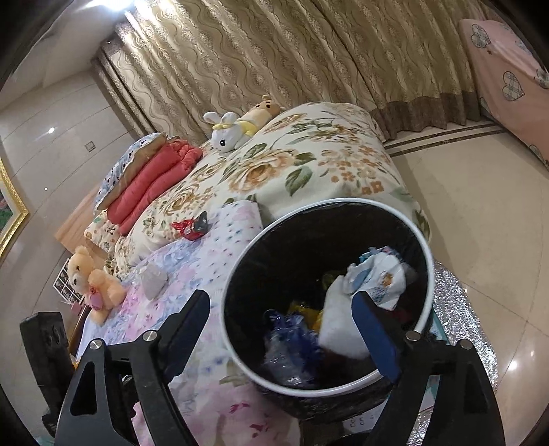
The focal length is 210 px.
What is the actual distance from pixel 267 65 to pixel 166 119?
3.138ft

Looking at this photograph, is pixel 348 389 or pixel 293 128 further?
pixel 293 128

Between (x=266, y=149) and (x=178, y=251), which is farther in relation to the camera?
(x=266, y=149)

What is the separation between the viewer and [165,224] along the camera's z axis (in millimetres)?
623

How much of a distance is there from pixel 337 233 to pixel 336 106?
2.630 ft

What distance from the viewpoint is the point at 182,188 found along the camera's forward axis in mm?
714

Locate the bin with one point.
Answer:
[329, 294]

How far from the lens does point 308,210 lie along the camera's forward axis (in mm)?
243

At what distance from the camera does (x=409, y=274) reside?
0.144m

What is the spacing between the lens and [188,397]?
17.2 cm

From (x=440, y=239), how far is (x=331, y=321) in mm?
713

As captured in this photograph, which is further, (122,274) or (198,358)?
(122,274)

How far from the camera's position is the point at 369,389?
0.118 meters

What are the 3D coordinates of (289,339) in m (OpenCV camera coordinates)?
(0.008, 0.085, 0.158)

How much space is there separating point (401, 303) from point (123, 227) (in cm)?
122.1

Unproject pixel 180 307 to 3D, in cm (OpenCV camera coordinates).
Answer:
(-15.7, 11.5, 29.9)

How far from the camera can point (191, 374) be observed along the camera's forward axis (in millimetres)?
195

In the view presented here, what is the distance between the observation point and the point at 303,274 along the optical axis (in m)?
0.283
